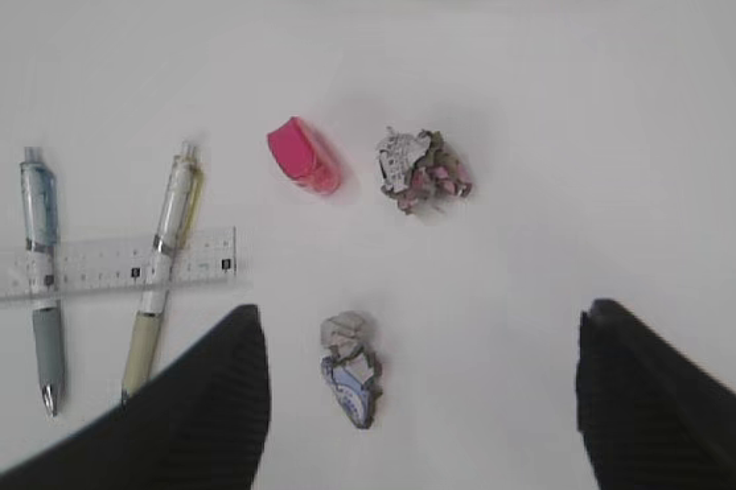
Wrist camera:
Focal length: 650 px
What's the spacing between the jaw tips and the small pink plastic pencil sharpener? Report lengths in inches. about 7.8 inches
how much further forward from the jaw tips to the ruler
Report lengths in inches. about 7.8 inches
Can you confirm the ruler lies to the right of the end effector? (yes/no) no
